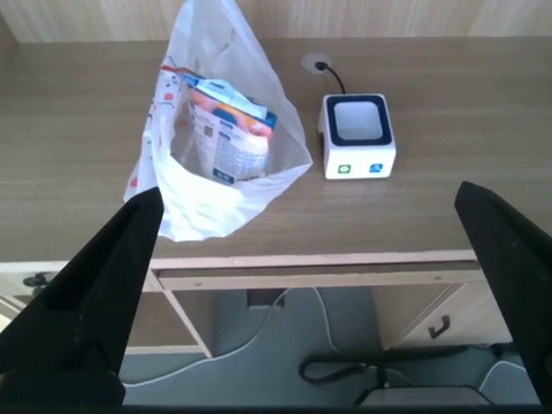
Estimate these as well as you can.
The distance of the surface at (298, 146) from the bag at (192, 197) is about 0.169 m.
The distance of the surface at (16, 73) from the surface at (484, 367) is about 1.355 m.
The distance of the surface at (24, 102) from the surface at (15, 283) is about 0.307 m.
The distance of the surface at (90, 114) from the surface at (81, 16) is about 0.213 m.
The camera sees the surface at (484, 367) at a depth of 1.104 m.
From where the picture was taken, the bag at (192, 197) is about 0.427 m away.
The surface at (81, 16) lies at roughly 0.697 m from the camera.
